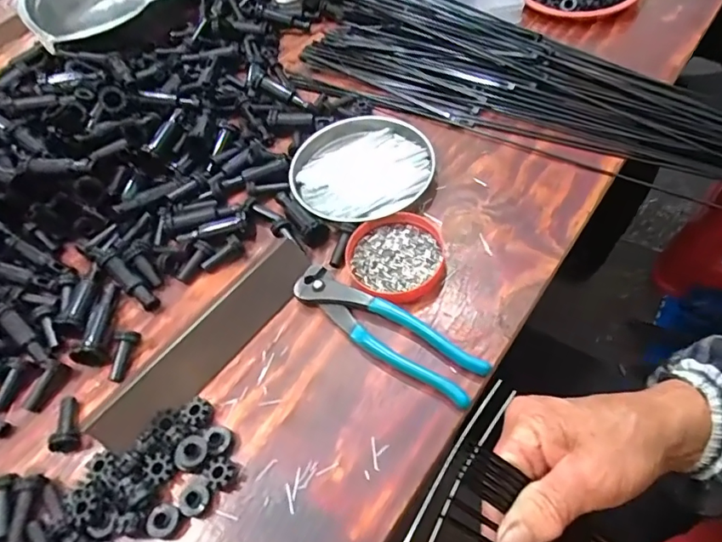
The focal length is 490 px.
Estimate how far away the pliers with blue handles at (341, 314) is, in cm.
37.5
